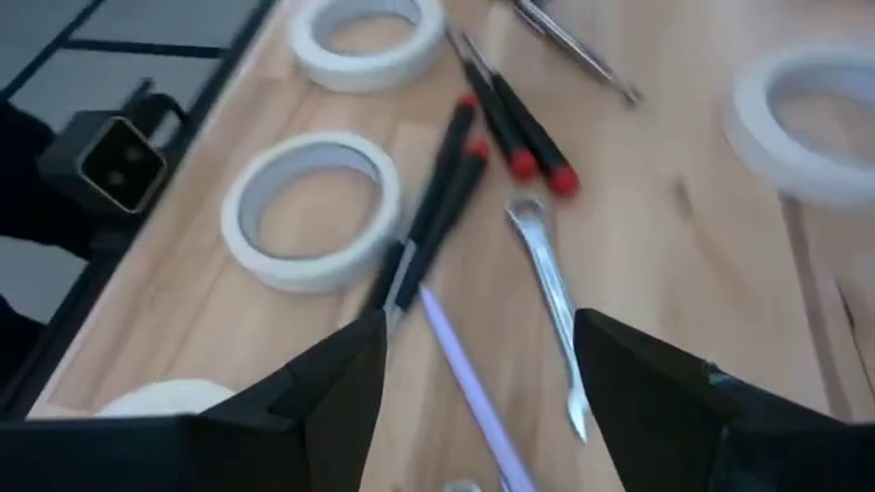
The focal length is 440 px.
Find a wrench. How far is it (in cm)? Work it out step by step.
Location: (527, 209)
Endpoints: (521, 195), (588, 409)
Apparent size = sqrt((588 - 521)^2 + (409 - 195)^2) = 224 px
Real size: about 11.6 cm
Depth = focal length * real size / apparent size = 440 * 11.6 / 224 = 22.8 cm
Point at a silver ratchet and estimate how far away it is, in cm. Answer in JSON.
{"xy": [626, 89], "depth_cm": 28.8}
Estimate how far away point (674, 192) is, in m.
0.248
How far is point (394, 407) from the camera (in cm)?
20.1
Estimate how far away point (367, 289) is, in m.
0.232
